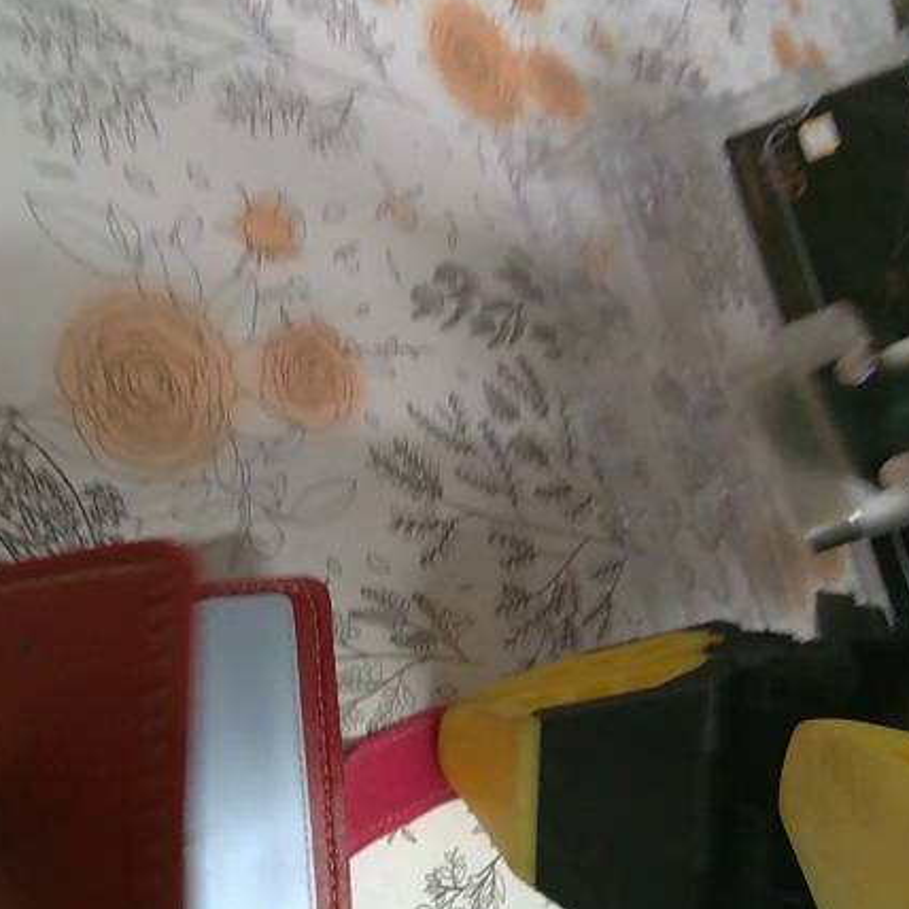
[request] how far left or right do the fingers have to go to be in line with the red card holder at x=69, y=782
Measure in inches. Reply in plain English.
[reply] I need to move sideways to line up with the red card holder at x=69, y=782, and the move is 1.3 in to the left.
